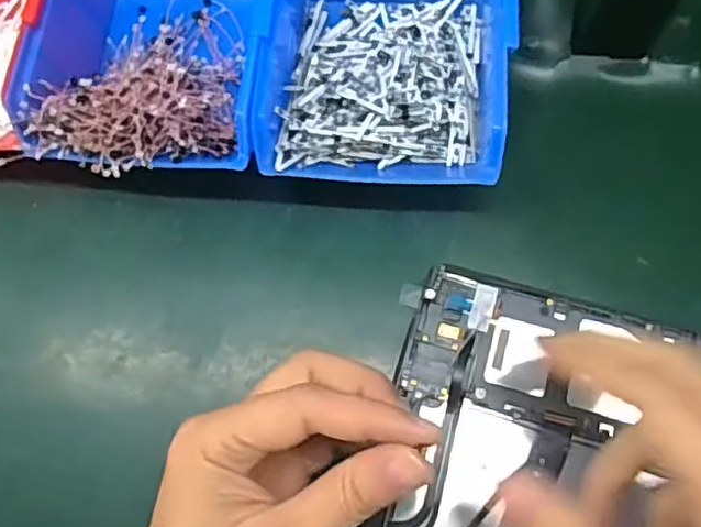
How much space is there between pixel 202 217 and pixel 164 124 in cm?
5.4

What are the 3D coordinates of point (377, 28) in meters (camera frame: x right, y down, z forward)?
(0.016, -0.139, 0.400)

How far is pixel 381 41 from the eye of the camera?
15.59 inches

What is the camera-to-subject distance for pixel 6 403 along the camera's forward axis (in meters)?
0.37

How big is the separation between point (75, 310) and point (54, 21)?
6.11 inches

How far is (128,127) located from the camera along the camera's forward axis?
1.159ft

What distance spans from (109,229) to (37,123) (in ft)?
0.23

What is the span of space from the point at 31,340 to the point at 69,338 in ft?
0.07

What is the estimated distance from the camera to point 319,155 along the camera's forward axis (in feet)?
1.19

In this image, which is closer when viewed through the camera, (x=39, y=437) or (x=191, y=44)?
(x=39, y=437)

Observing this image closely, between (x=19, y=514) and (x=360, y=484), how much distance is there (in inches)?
8.10

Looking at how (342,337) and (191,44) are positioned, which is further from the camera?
(191,44)

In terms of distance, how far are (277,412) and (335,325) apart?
4.74 inches

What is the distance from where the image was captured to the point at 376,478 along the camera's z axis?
0.24m

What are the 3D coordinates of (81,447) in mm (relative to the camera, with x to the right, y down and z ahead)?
(-136, 92, 359)

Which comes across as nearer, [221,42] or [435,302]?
[435,302]

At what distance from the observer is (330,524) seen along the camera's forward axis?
0.24 m

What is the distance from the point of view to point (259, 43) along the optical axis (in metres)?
0.34

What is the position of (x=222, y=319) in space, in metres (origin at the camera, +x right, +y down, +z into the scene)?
(-0.067, 0.029, 0.366)

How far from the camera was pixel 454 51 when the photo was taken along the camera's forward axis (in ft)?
1.27

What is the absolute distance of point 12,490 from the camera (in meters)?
0.36
